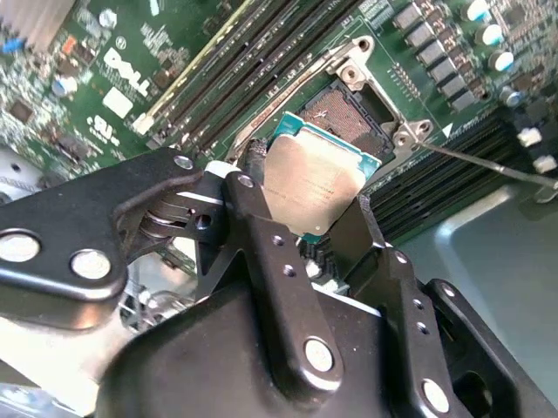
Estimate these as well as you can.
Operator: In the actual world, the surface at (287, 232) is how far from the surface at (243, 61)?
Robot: 11.4 cm
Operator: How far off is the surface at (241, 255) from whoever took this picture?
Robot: 8.6 cm
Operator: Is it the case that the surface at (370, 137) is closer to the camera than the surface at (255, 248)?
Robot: no
